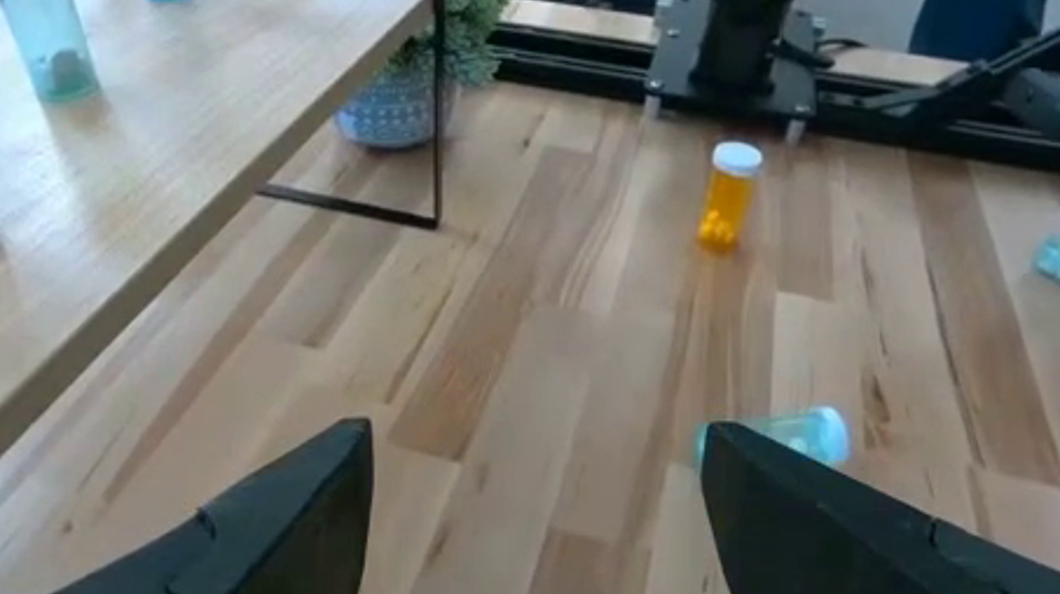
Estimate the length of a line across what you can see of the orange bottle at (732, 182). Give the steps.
Real size ≈ 6.6 cm
Edge pixels: (720, 250), (739, 144)
Size in the image = √((739 - 720)² + (250 - 144)²) = 108 px
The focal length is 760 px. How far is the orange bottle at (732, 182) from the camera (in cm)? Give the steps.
Distance from the camera = focal length · real size / size in the image = 760 · 6.6 / 108 = 46.4 cm
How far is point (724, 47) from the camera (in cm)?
56.1
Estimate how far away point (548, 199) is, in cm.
49.9
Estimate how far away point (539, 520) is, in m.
0.321
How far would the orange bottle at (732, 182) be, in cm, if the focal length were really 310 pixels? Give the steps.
Distance from the camera = focal length · real size / size in the image = 310 · 6.6 / 108 = 18.9 cm
